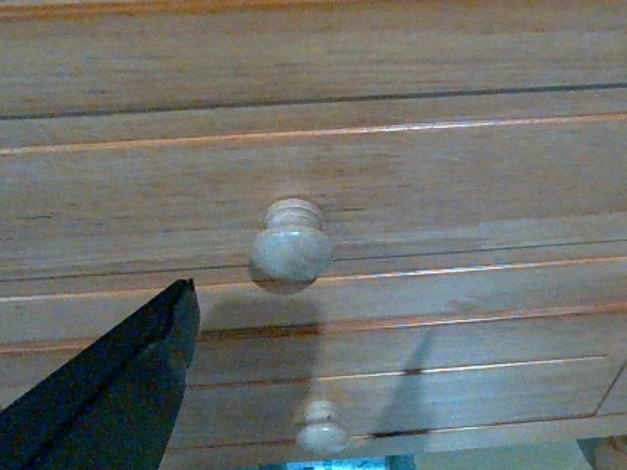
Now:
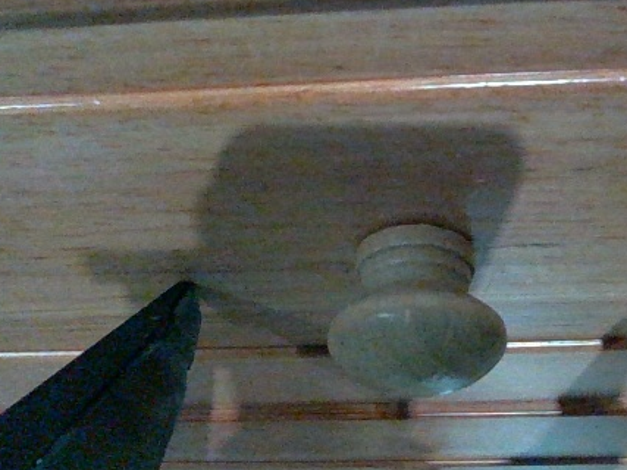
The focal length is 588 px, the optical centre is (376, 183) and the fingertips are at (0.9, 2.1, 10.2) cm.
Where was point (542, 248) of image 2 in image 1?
[355, 211]
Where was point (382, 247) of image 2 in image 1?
[276, 209]
